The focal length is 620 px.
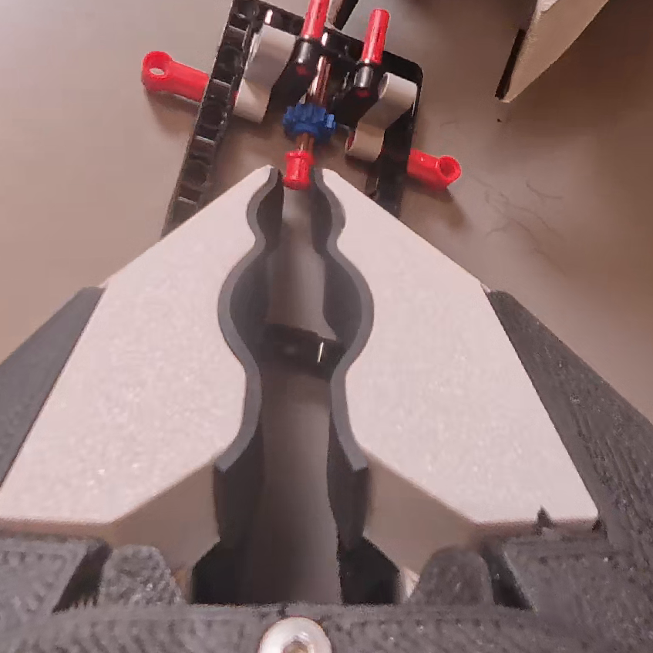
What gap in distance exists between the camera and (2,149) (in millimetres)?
134

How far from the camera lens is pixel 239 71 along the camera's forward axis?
5.81 inches

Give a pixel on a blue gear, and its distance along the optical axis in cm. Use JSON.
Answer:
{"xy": [304, 119], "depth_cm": 14.9}

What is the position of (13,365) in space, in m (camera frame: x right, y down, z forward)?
(-0.042, 0.004, 0.082)

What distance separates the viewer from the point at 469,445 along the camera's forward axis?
76 mm

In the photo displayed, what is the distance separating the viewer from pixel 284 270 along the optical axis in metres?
0.156

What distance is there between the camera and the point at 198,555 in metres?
0.079

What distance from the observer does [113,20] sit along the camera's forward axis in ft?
0.481

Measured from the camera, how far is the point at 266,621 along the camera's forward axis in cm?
5.7

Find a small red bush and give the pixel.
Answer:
(297, 166)

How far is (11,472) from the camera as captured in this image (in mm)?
70
